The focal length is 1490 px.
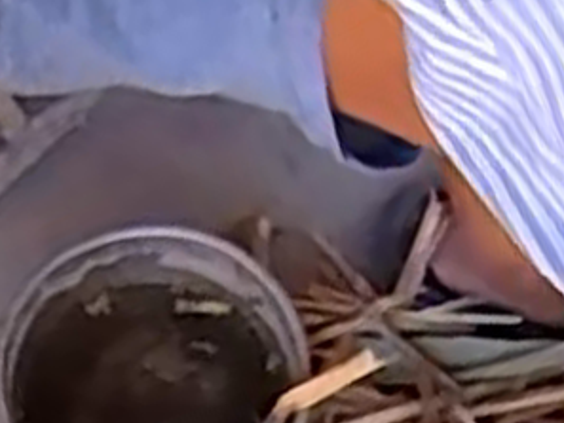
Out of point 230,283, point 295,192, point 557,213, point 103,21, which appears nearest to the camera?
point 557,213

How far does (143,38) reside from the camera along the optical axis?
1.780 ft

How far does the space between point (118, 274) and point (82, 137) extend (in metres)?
0.12

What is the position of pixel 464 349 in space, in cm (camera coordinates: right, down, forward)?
(10.1, 7.7, 82.9)

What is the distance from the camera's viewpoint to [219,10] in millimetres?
507

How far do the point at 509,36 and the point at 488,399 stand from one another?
498 millimetres

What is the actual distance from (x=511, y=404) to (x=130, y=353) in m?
0.21

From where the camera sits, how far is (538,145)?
1.172ft

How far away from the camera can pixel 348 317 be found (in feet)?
2.72

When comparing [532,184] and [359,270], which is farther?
[359,270]

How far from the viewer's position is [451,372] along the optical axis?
82.2 centimetres

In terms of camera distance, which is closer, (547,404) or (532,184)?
(532,184)

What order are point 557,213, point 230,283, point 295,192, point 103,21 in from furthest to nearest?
point 295,192, point 230,283, point 103,21, point 557,213

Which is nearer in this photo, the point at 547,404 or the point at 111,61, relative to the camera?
the point at 111,61

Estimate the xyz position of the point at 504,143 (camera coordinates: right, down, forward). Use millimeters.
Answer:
(54, -17, 366)

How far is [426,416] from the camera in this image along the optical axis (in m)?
0.80

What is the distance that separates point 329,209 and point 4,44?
376 millimetres

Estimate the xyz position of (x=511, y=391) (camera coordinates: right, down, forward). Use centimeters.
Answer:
(12.7, 10.0, 82.3)

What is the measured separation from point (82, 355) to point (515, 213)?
49.2cm

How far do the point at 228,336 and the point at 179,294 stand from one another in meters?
0.04

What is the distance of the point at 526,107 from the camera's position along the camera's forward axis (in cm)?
35.6

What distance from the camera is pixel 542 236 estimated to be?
365 mm

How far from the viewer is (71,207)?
0.91 meters
